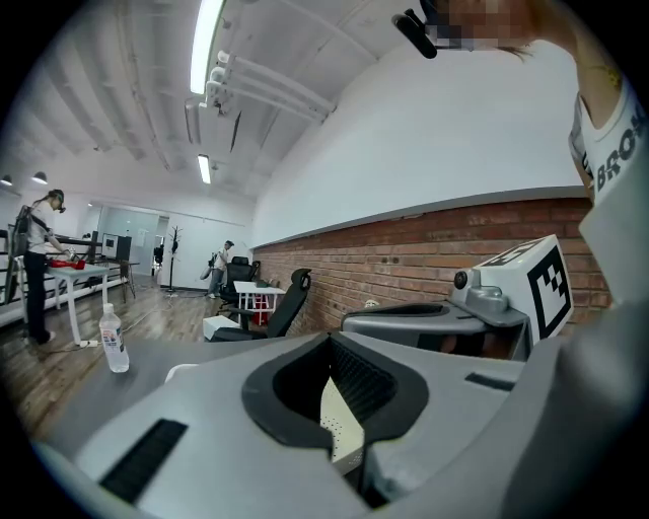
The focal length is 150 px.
ok so the spot at pixel x=239, y=151 and the spot at pixel x=217, y=332, which one is further away from the camera in this shot
Tell me briefly. Probably the spot at pixel x=239, y=151.
ok so the spot at pixel x=216, y=312 and the spot at pixel x=352, y=249, which one is further away from the camera in this shot
Tell me briefly. Probably the spot at pixel x=216, y=312.
ok so the spot at pixel x=346, y=146 and the spot at pixel x=386, y=249, which one is further away from the camera in this shot
Tell me briefly. Probably the spot at pixel x=346, y=146.
